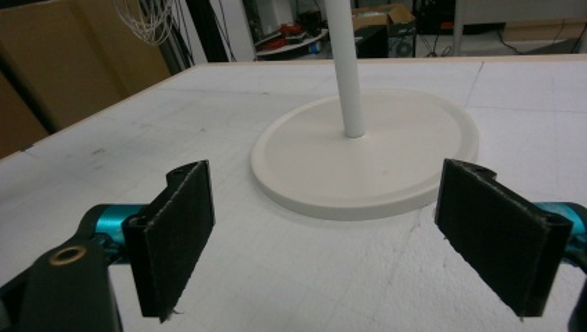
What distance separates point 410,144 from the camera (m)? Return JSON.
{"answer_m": 0.257}
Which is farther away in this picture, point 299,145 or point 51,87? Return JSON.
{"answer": "point 51,87"}
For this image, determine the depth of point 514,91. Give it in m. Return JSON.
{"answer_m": 0.312}
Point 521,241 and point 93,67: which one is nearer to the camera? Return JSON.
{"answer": "point 521,241"}
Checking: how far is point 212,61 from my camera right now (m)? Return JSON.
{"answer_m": 1.499}
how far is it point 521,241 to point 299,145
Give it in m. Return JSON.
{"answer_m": 0.234}
